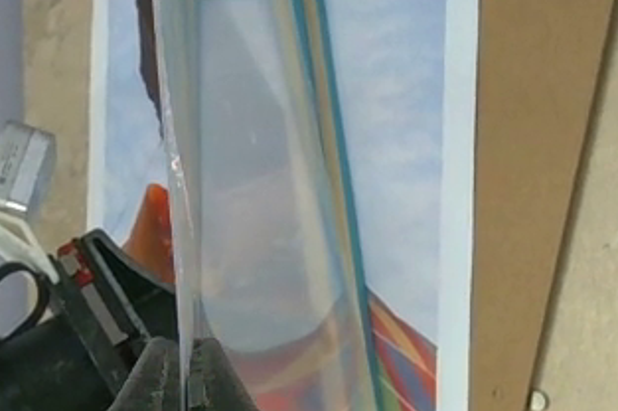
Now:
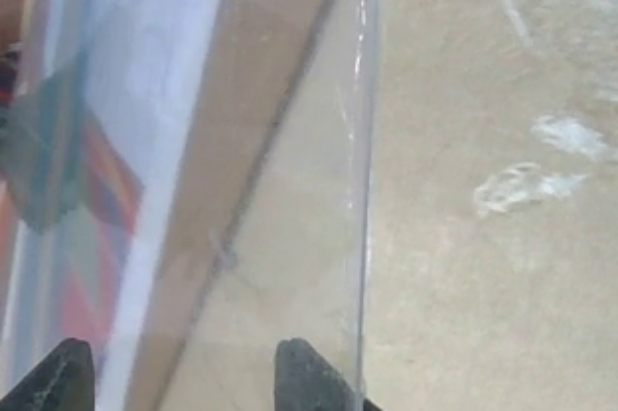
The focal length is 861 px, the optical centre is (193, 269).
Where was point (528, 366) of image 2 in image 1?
out of view
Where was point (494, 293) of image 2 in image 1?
out of view
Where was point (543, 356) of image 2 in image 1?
out of view
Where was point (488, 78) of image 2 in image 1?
out of view
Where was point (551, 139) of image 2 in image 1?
out of view
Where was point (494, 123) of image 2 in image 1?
out of view
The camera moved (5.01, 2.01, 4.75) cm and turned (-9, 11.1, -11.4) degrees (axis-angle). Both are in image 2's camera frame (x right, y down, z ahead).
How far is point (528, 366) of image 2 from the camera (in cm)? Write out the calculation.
Match in image 1: out of view, so can't triangulate
Depth ≈ 25.6 cm
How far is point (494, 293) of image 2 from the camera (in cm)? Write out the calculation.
Match in image 1: out of view, so can't triangulate
Depth ≈ 26.3 cm
